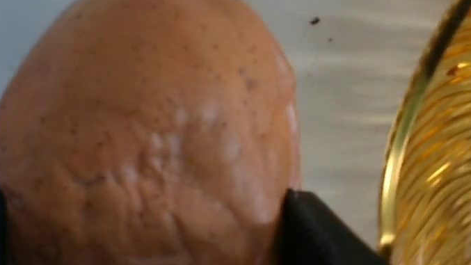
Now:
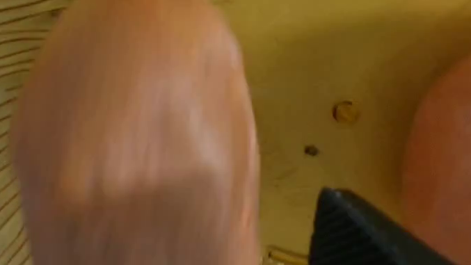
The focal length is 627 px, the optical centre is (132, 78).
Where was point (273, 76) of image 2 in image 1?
out of view
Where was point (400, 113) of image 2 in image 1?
out of view
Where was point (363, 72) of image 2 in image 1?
out of view
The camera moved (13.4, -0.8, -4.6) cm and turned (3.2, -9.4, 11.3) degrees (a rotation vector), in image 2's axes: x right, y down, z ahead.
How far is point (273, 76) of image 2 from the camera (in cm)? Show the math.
Same point in image 1: out of view, so can't triangulate
Depth by eye ≈ 18.1 cm
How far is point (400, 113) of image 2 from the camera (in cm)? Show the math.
Same point in image 1: out of view, so can't triangulate
Depth by eye ≈ 18.1 cm
